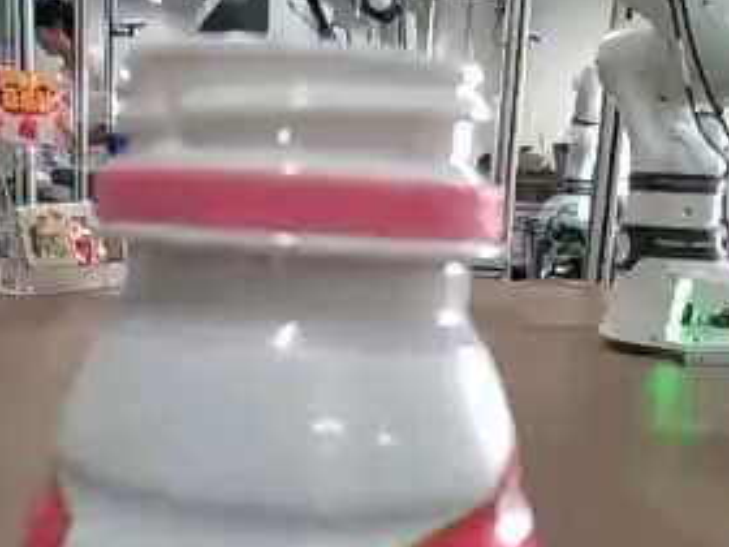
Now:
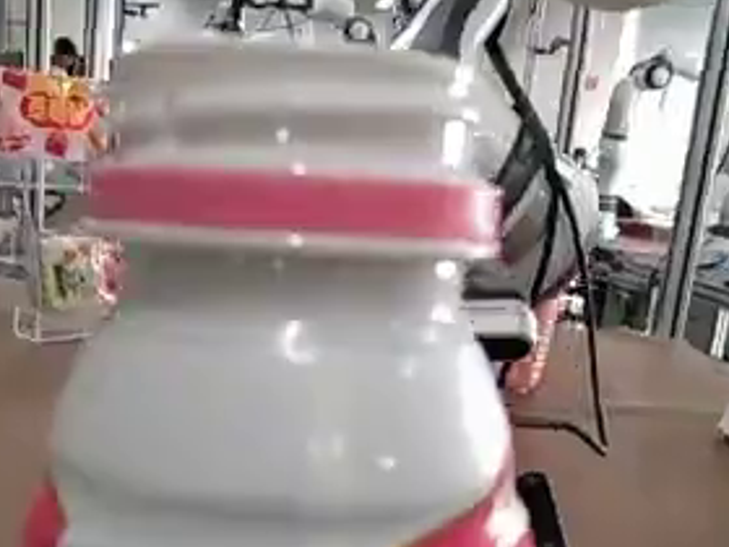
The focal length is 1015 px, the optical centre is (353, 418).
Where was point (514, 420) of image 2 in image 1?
hidden
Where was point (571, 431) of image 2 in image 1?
hidden
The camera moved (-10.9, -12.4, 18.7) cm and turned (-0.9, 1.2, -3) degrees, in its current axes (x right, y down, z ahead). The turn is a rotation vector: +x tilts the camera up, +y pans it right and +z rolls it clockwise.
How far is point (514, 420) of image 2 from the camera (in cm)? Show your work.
Match in image 1: hidden, so can't triangulate
Estimated depth ≈ 105.6 cm
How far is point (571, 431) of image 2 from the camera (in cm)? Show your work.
Match in image 1: hidden, so can't triangulate
Estimated depth ≈ 103.8 cm
